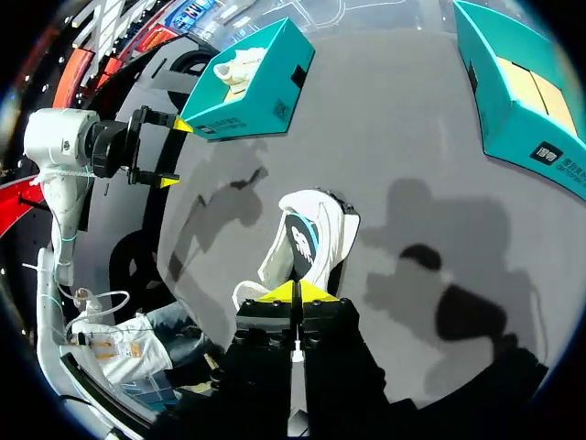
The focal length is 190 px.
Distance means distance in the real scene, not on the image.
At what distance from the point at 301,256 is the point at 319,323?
19.9 cm

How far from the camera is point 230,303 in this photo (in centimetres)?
42.5

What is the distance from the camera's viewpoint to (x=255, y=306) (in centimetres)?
8.2

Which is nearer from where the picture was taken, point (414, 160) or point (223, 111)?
point (414, 160)

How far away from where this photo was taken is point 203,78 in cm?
51.1

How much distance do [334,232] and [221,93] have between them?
666mm

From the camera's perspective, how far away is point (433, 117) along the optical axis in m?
0.241

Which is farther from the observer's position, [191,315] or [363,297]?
[191,315]

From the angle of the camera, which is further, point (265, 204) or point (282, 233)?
point (265, 204)

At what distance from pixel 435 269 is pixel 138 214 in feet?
9.444

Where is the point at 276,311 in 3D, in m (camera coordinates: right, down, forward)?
(-0.009, 0.045, 0.078)

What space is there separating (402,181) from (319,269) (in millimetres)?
182

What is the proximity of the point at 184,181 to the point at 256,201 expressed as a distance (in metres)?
0.441

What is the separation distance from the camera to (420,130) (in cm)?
25.4

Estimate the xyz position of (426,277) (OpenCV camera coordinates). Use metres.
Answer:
(0.186, 0.095, 0.224)

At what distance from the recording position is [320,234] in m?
0.228

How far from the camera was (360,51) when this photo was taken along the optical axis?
0.335m

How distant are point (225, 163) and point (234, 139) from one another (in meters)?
0.075

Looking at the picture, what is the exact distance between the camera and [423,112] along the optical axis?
0.252 m

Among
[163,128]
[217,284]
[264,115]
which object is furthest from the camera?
[163,128]

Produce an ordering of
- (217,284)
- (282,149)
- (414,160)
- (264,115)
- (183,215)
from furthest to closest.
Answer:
1. (183,215)
2. (217,284)
3. (282,149)
4. (264,115)
5. (414,160)

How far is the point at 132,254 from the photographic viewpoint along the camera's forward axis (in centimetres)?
171.4

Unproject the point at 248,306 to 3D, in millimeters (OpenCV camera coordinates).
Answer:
(-23, 45, 81)
